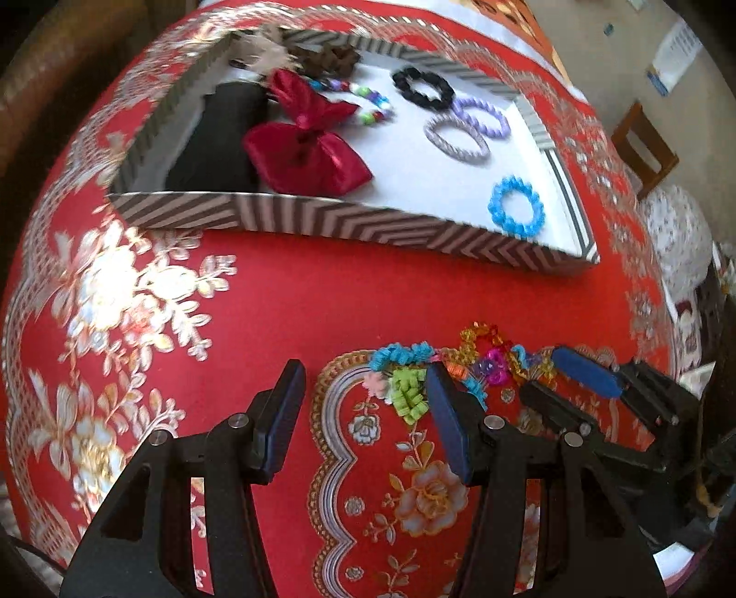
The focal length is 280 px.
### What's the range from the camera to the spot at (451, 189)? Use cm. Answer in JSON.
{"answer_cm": 18.5}

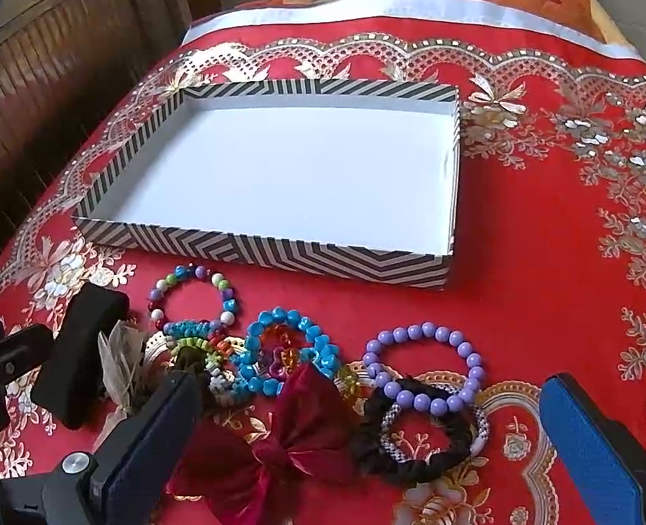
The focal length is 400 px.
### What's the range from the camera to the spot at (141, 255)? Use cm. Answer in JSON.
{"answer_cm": 32.7}

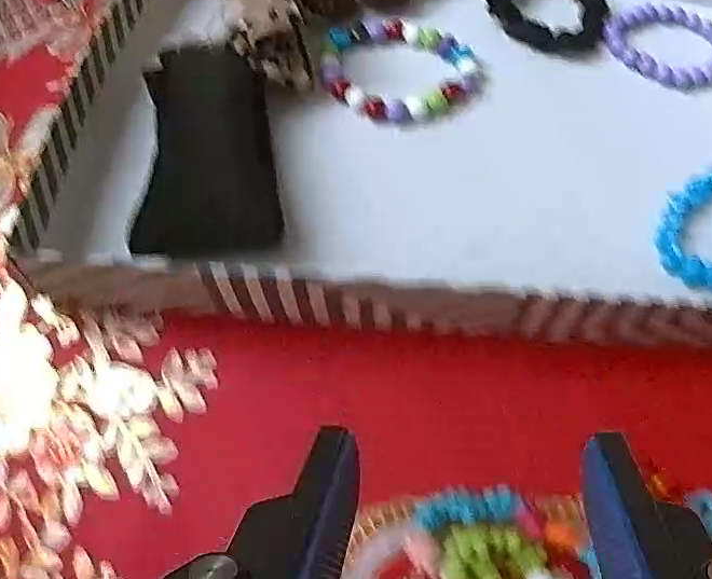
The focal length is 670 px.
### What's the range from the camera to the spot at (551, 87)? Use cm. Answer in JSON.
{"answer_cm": 28.8}

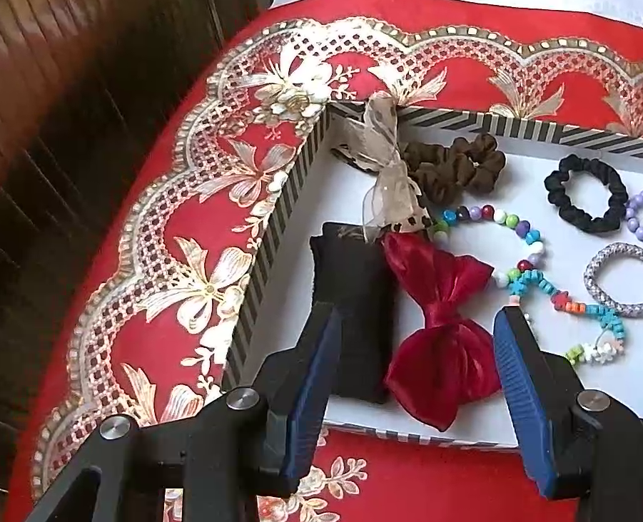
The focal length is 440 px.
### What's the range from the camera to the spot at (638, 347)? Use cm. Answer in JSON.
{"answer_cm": 21.5}

